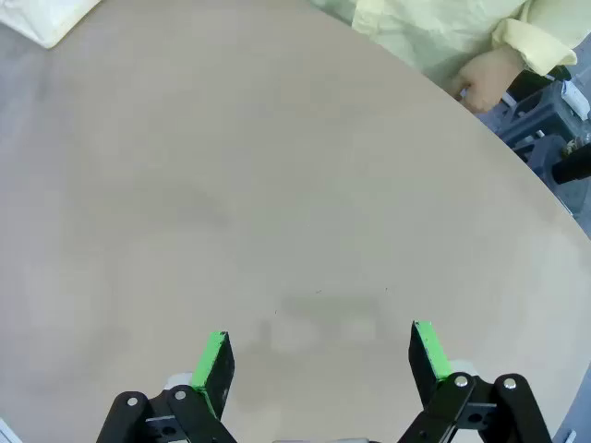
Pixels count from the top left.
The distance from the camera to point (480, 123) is 33.0 centimeters.
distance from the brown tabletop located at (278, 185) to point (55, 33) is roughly 35.5 centimeters
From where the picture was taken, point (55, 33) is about 28.8 centimeters away.
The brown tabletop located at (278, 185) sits 29.4 centimeters from the camera.
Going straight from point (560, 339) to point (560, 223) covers 14.1 centimeters.
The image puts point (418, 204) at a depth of 30.3 centimeters.
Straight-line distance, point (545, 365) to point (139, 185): 47.3 centimeters.
